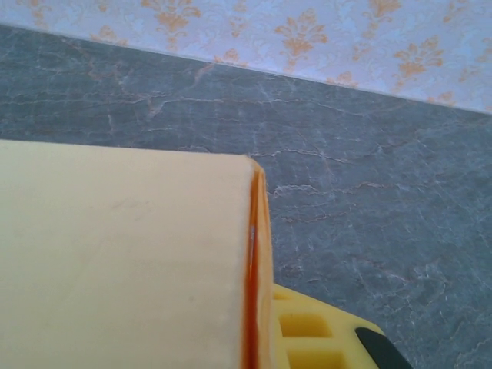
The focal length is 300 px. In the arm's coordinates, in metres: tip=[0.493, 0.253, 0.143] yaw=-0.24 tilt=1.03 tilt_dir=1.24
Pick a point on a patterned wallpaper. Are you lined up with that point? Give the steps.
Patterned wallpaper: pixel (424, 50)
Spot straight below the gripper: (221, 336)
Error right in the picture ≈ 0.213 m
Error up in the picture ≈ 0.291 m
Picture right, in the arm's axes = (cos(yaw), sin(yaw)) = (cos(-0.24), sin(-0.24)) = (0.971, -0.238)
Picture up, in the arm's axes = (-sin(yaw), cos(yaw)) = (0.238, 0.971)
Move = error right × picture right + error up × picture up = 0.213 × (0.971, -0.238) + 0.291 × (0.238, 0.971) = (0.276, 0.232) m
Goal = tip + move = (0.493, 0.253) + (0.276, 0.232) = (0.769, 0.485) m
Length of the move = √(0.276² + 0.232²) = 0.361 m
Lined up (within 0.02 m)? 0.361 ≥ 0.02, so no
